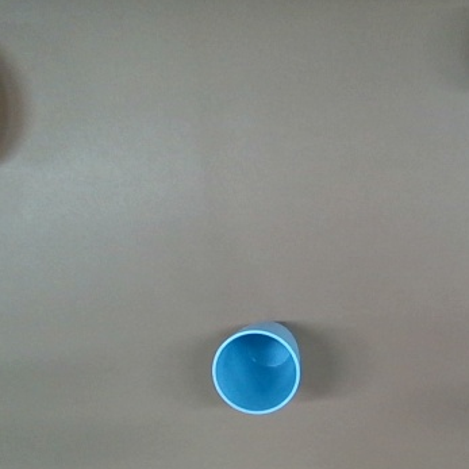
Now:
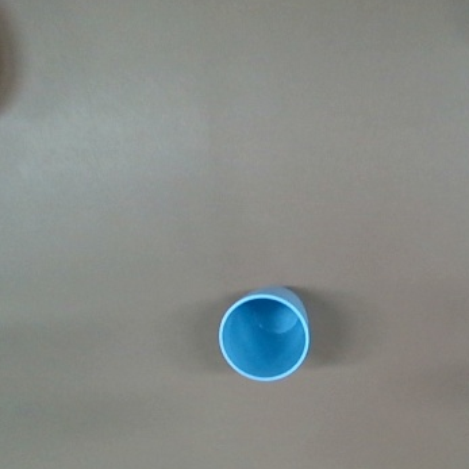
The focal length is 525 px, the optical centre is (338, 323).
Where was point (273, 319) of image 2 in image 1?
[266, 353]
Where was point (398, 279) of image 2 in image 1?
[387, 312]
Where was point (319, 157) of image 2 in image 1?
[309, 197]
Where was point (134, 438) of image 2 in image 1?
out of view
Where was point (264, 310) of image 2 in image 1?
[257, 344]
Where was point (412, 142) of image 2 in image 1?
[399, 182]
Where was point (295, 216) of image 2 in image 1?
[287, 254]
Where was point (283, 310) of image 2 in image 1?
[275, 344]
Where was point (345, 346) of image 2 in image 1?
[337, 379]
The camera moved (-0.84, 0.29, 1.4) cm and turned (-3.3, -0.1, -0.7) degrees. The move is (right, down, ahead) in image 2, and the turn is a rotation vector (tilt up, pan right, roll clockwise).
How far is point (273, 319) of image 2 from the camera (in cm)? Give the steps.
Match in image 1: (266, 353)
Lens distortion: small
Corrected for the turn = (266, 353) rotated by (3.3, 0.1, 0.7) degrees = (267, 322)
Parallax in x = 267 - 273 = -6 px, too small to triangulate
Depth ~ 55.6 cm
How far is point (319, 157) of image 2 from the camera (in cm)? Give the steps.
Match in image 1: (309, 197)
Lens distortion: small
Corrected for the turn = (309, 197) rotated by (3.3, 0.1, 0.7) degrees = (311, 164)
Parallax in x = 311 - 319 = -8 px, too small to triangulate
Depth ~ 51.8 cm
